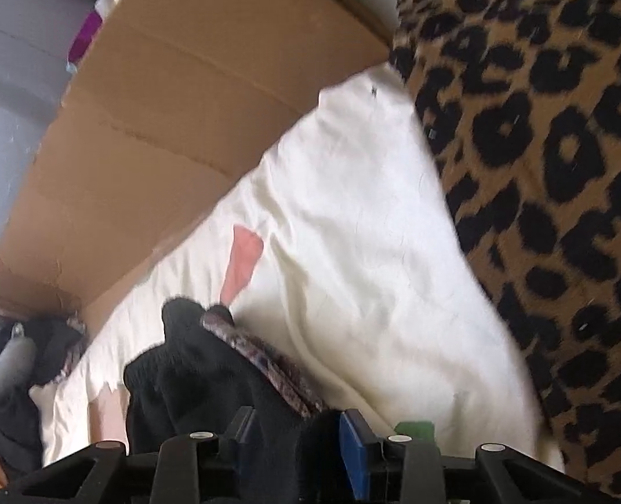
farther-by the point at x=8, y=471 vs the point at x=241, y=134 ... 17.0 centimeters
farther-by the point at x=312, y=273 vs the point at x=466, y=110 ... 15.2 centimeters
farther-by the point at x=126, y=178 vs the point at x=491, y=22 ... 32.1 centimeters
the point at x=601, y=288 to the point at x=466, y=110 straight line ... 7.6 centimeters
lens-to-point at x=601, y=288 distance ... 10.3 centimeters
